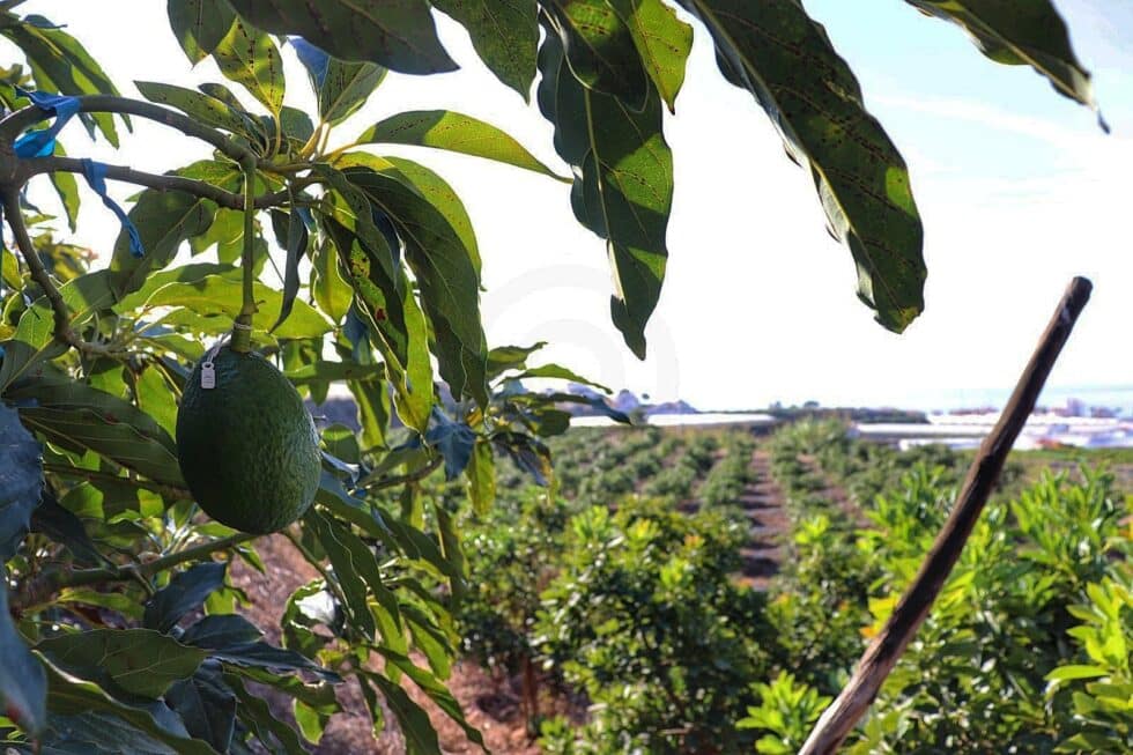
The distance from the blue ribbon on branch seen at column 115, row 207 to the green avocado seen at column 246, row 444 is 14.3 cm.
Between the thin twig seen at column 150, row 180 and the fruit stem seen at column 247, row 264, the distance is 6.7 cm.
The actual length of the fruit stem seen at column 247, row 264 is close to 10.4 cm.
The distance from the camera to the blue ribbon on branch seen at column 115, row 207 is 70.0 cm.
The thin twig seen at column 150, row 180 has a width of 0.7 cm.
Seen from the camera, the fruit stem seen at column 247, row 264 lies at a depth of 71.1 cm.
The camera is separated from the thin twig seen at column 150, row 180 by 71.6 cm.
